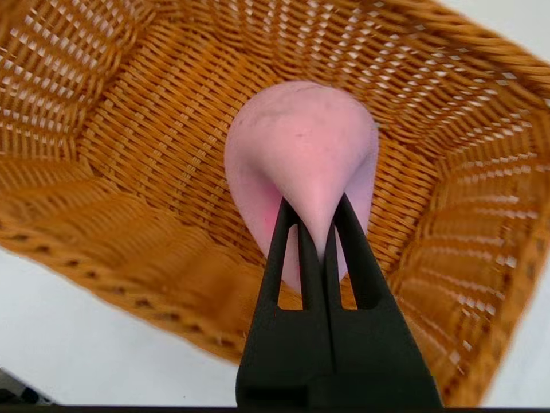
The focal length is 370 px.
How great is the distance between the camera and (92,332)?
0.244 m

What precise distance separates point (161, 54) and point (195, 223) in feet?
0.403

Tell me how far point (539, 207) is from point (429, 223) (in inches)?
2.87

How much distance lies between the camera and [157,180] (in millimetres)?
252

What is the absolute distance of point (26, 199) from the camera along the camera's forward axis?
0.191 meters

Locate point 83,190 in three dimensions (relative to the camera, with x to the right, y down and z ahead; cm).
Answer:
(-11.8, -1.0, 22.8)

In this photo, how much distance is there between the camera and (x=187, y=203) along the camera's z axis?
0.823 feet

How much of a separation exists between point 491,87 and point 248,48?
15.7 centimetres

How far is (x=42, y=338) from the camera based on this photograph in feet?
0.790

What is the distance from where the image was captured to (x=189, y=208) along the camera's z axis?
0.250 meters

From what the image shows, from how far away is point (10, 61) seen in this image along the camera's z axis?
0.637ft

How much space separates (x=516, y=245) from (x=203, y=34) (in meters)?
0.238

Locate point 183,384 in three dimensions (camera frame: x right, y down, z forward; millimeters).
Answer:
(-61, 117, 242)

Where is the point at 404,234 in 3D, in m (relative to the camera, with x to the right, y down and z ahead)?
(0.087, 0.019, 0.250)

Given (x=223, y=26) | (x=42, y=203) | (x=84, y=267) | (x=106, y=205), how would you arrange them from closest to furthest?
(x=84, y=267)
(x=42, y=203)
(x=106, y=205)
(x=223, y=26)

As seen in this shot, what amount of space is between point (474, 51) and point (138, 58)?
0.702 feet

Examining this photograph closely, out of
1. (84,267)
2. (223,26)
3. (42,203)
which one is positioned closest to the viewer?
(84,267)

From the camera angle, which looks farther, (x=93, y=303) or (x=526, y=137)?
(x=93, y=303)

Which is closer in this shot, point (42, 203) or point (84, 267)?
point (84, 267)

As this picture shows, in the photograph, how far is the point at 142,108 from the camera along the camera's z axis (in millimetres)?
257

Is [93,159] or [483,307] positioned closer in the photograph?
[483,307]

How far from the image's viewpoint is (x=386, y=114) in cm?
25.4

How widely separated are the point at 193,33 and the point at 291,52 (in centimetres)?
7.6
